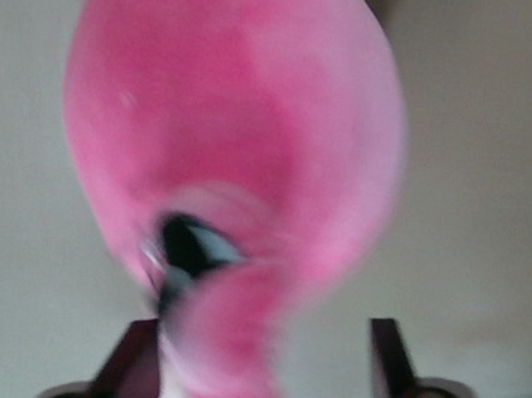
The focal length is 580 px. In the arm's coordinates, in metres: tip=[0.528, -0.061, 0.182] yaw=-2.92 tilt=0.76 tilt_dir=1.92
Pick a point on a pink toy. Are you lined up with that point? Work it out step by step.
Pink toy: at (233, 96)
Where the gripper would land if it went straight down: (250, 206)
Gap right in the image ≈ -0.002 m
Gap up in the image ≈ 0.019 m
Image right, in the arm's axes = (cos(yaw), sin(yaw)) = (cos(-2.92), sin(-2.92)) = (-0.976, -0.220)
Image up, in the arm's axes = (-sin(yaw), cos(yaw)) = (0.220, -0.976)
Move = gap right * image right + gap up * image up = -0.002 * (-0.976, -0.220) + 0.019 * (0.220, -0.976) = (0.006, -0.018) m
Goal = tip + move = (0.528, -0.061) + (0.006, -0.018) = (0.534, -0.079) m
Length of the move = sqrt(0.006^2 + (-0.018)^2) = 0.019 m
Lined up (within 0.02 m)? 0.019 < 0.02, so yes
